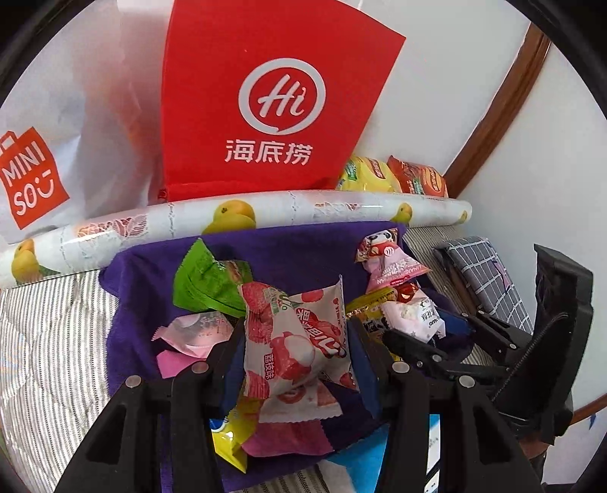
distance camera to point [154, 292]	180mm
camera range to point [182, 285]	173mm
nearest to cam (point [223, 148]|point [274, 367])	point [274, 367]
point [184, 279] z-depth	169mm
estimated depth of point [102, 281]	174mm
straight-line distance point [102, 281] to point [184, 279]	111mm
depth of point [134, 130]	162mm
